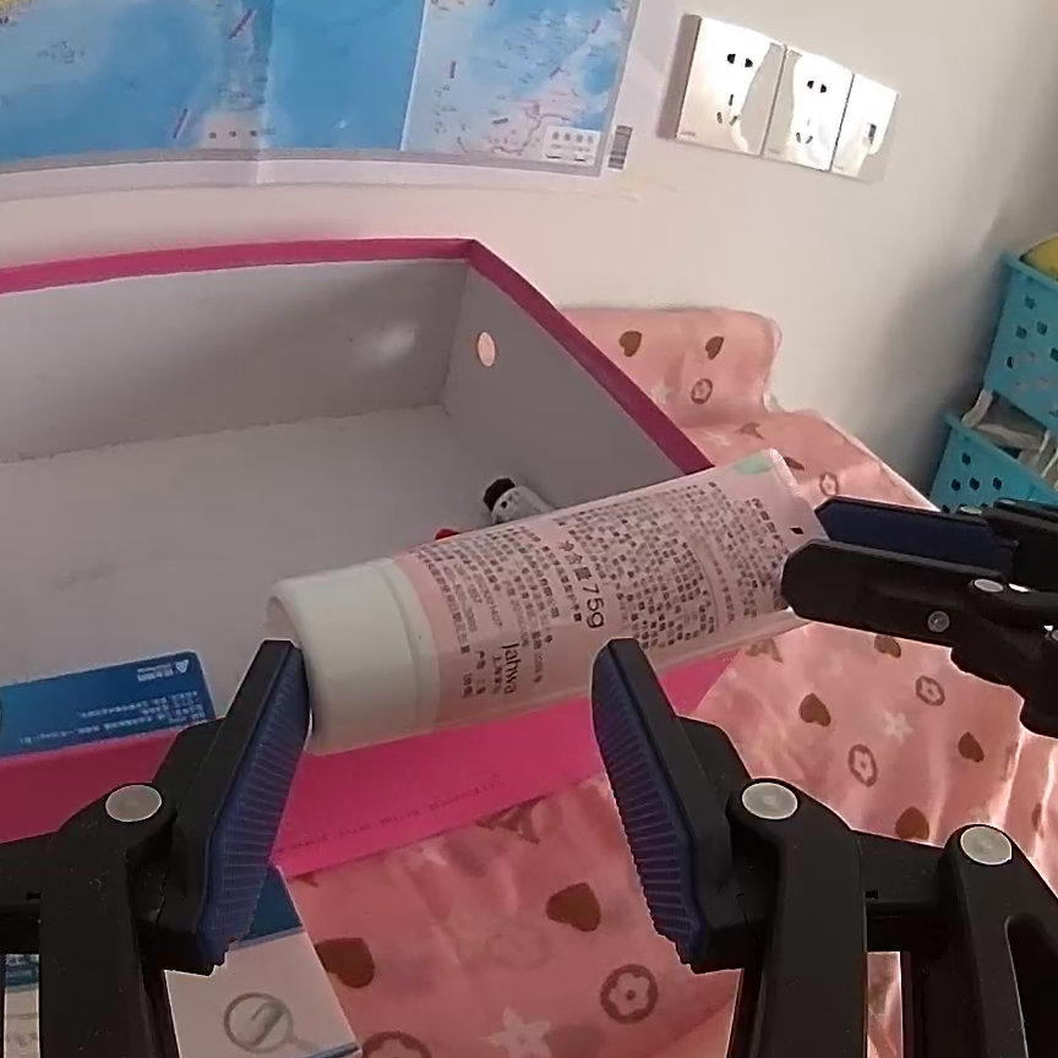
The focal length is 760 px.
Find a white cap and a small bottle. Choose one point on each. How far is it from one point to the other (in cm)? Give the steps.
White cap: pixel (344, 617), depth: about 12.1 cm
Small bottle: pixel (487, 622), depth: about 12.9 cm
Gap across the image: about 2.4 cm
Depth gap = 12.9 - 12.1 = 0.8 cm
Total distance = sqrt(gap across the image^2 + depth gap^2) = sqrt(2.4^2 + 0.8^2) = 2.5 cm
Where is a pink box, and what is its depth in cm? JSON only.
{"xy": [80, 462], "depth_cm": 35.0}
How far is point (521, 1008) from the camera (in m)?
0.188
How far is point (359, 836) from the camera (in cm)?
21.0
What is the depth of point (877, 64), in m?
0.460
